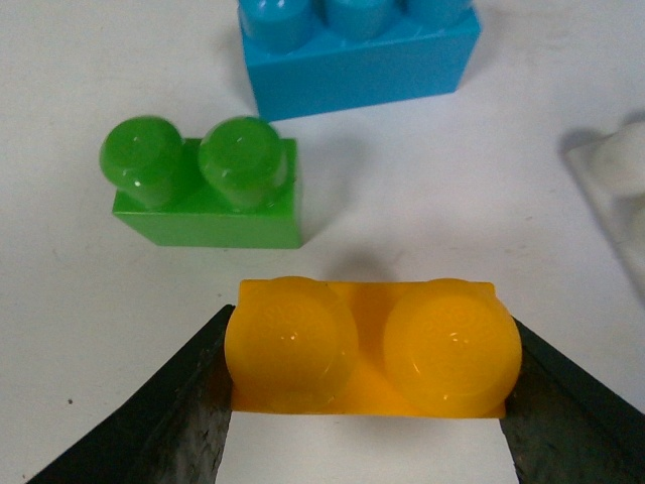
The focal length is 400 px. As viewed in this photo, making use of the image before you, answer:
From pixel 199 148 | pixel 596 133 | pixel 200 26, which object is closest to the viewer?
pixel 199 148

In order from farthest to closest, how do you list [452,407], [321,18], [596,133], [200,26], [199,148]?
1. [200,26]
2. [596,133]
3. [321,18]
4. [199,148]
5. [452,407]

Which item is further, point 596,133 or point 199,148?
point 596,133

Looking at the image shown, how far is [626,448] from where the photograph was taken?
0.061m

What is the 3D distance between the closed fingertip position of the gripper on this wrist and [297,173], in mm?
69

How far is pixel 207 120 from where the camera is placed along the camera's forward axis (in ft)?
0.633

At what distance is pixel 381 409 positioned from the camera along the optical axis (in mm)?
88

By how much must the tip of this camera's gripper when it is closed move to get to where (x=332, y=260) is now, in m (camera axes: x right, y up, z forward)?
(-0.006, 0.013, 0.067)

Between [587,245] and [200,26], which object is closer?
[587,245]

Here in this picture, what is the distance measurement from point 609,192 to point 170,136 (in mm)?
175

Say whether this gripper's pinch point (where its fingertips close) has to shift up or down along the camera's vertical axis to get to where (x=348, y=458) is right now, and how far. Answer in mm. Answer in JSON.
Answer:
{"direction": "down", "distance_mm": 58}

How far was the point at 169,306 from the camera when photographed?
0.542 feet

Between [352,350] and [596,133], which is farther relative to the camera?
[596,133]

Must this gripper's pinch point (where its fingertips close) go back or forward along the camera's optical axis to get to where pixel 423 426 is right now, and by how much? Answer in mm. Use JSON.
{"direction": "forward", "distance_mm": 47}

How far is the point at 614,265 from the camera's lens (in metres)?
0.167

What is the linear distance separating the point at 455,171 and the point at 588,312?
79mm

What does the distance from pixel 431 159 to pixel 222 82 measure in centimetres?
11.0

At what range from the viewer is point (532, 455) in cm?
8.1

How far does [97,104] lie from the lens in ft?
0.651

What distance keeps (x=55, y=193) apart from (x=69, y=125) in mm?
37

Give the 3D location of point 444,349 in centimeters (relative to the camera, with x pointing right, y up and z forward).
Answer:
(2.4, -1.9, 7.6)

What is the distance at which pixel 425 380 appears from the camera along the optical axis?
76 mm

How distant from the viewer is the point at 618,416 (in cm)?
6.7

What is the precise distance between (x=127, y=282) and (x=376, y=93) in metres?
0.138

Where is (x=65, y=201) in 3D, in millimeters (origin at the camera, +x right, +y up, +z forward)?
(-117, 21, 182)

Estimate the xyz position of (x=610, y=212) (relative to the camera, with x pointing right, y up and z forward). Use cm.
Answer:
(12.4, 1.5, 17.0)

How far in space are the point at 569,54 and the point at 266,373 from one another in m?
0.222
